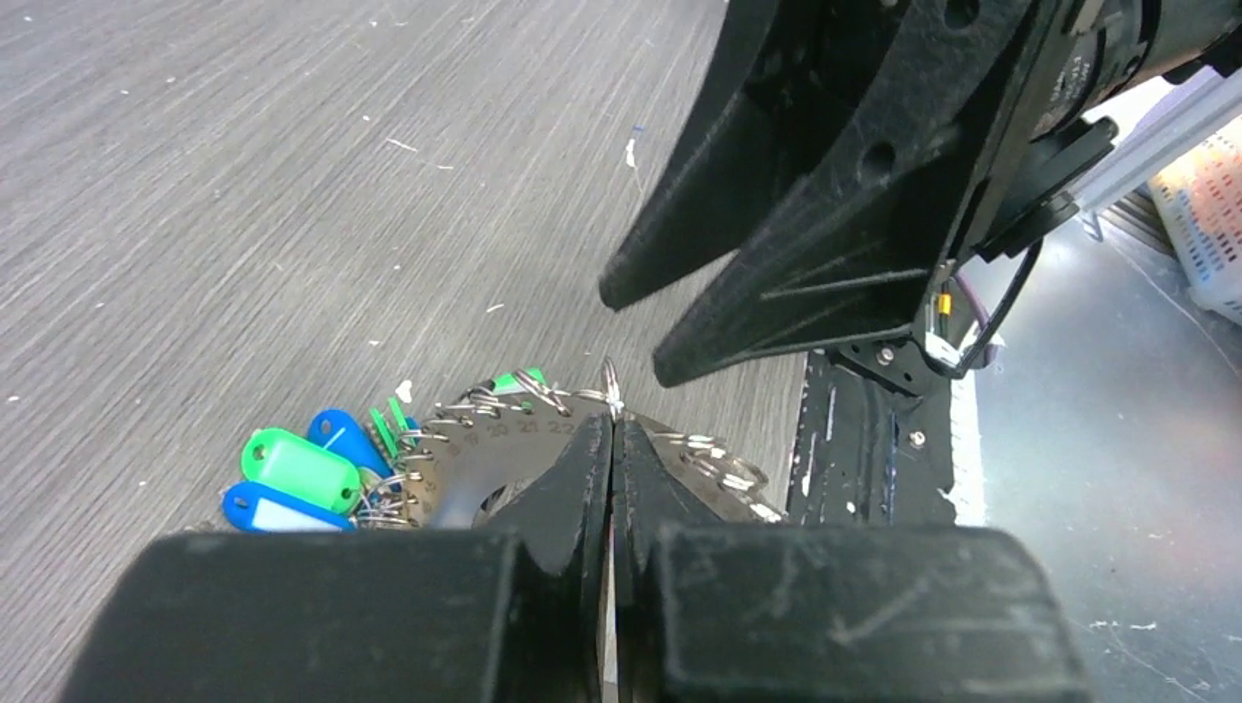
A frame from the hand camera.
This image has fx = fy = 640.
Work out how long the green tag seen at column 286, row 465 is. No need to be exact. Write numbers in words. four centimetres
How wide is the green tag seen at column 286, row 465, for grasping purposes? No need to be exact. Write numbers in words. two centimetres
Estimate how far from the lens the green tag seen at column 286, row 465 is. No need to be exact. Write numbers in words. twenty-three centimetres
What is the true 3D distance from the green tag seen at column 286, row 465 to the blue tag seen at column 334, row 431? No need to be exact. Write numbers in words. two centimetres
